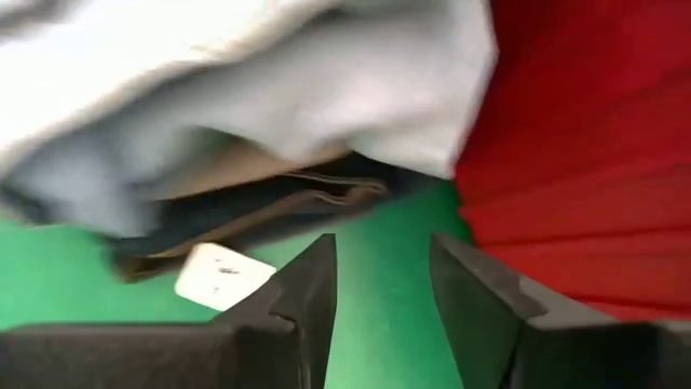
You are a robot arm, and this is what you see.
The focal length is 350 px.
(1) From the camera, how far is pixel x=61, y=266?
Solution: 20.6 centimetres
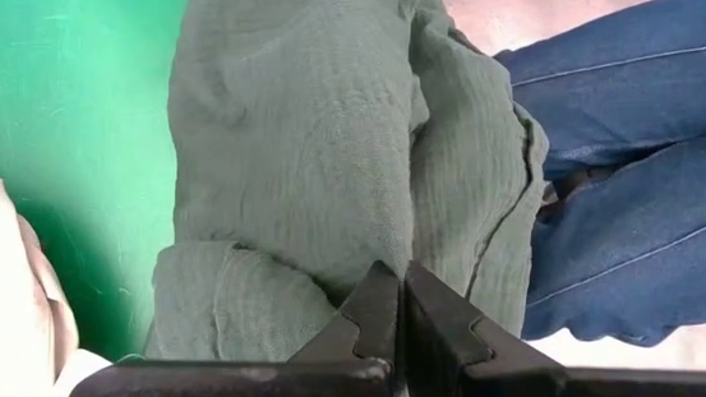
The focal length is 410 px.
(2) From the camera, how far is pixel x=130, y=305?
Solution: 26.4 centimetres
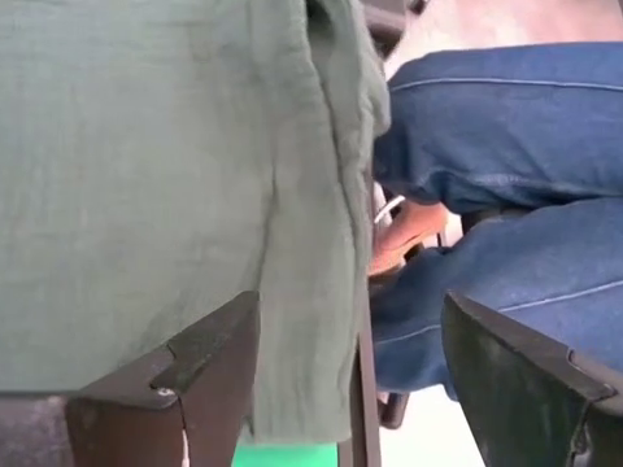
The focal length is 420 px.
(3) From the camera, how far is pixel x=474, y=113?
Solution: 42.0 centimetres
